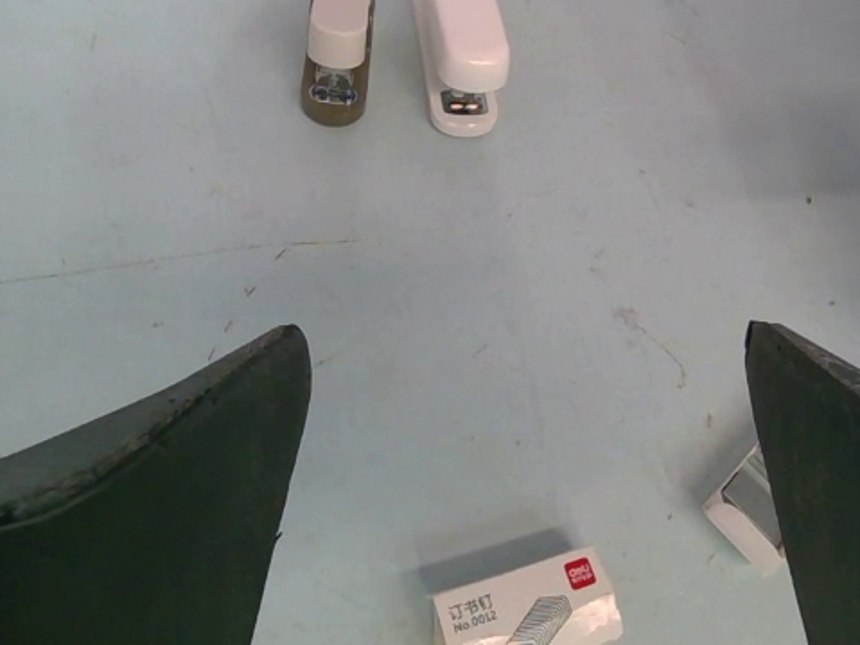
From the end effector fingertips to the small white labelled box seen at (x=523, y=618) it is 12.1 cm.
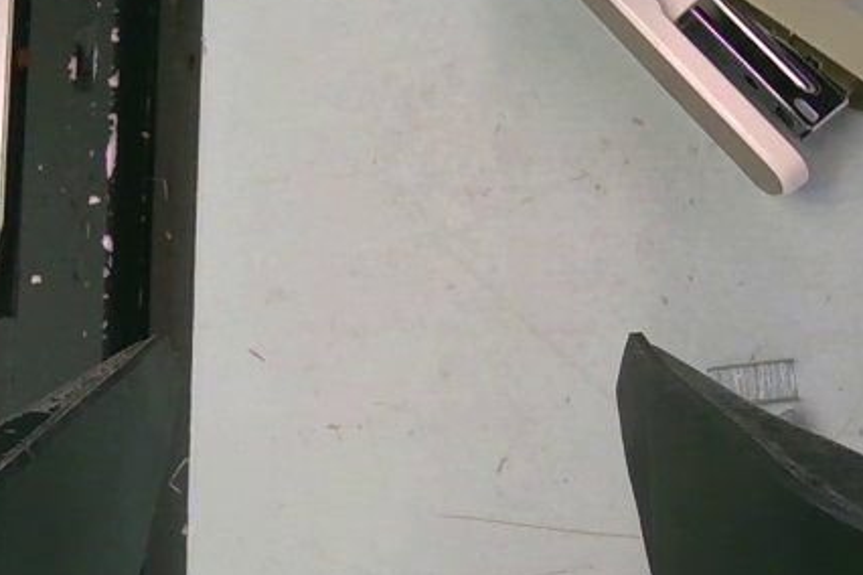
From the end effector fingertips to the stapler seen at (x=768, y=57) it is 17.4 cm.
